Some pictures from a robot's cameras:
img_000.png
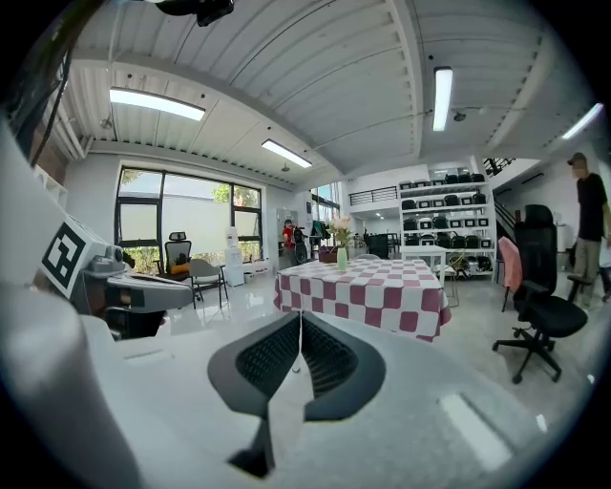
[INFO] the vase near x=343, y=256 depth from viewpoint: 0.8 metres
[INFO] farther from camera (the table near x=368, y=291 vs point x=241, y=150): Point x=241, y=150
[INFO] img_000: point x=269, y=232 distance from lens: 3.9 metres
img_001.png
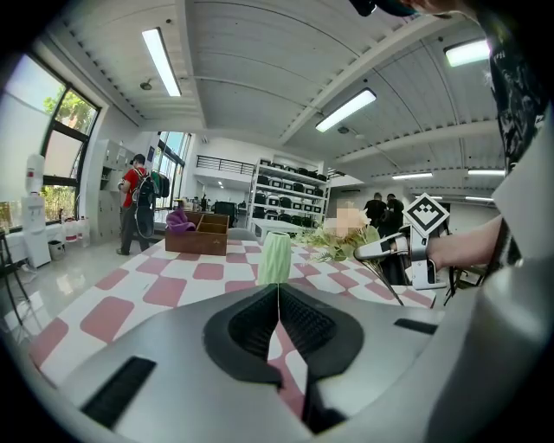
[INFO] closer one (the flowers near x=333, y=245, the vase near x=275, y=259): The vase
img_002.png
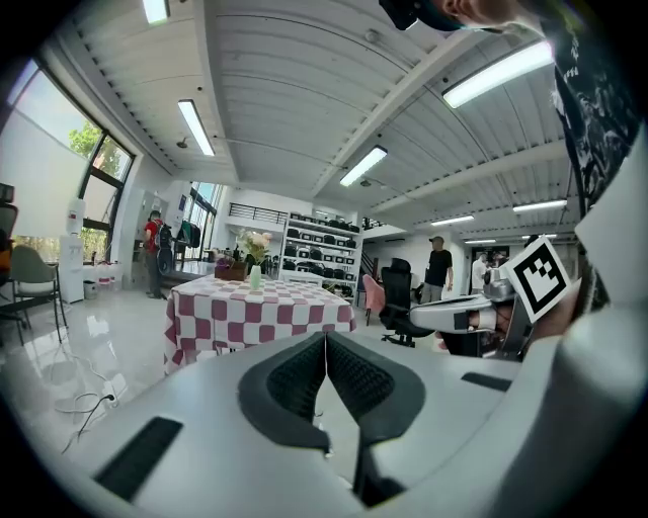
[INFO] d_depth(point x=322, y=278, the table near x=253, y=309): 1.7 metres
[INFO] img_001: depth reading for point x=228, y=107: 2.0 metres
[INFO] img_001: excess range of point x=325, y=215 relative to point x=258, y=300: 3.4 metres
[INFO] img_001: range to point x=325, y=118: 1.7 metres
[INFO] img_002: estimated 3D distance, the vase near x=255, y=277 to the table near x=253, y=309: 0.2 metres
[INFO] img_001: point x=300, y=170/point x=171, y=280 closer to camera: Point x=171, y=280
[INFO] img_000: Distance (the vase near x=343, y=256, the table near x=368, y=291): 0.3 metres
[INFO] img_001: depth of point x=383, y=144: 2.2 metres
